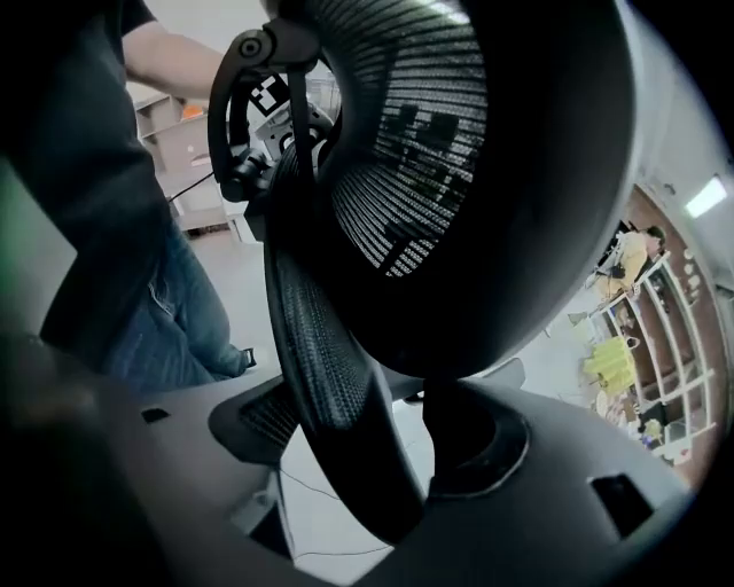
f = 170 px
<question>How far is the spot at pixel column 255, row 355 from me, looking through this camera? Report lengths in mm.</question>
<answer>926 millimetres</answer>
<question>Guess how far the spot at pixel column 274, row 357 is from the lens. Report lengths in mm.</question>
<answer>951 millimetres</answer>
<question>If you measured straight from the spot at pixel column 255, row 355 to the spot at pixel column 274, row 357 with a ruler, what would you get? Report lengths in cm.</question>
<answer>12.5 centimetres</answer>
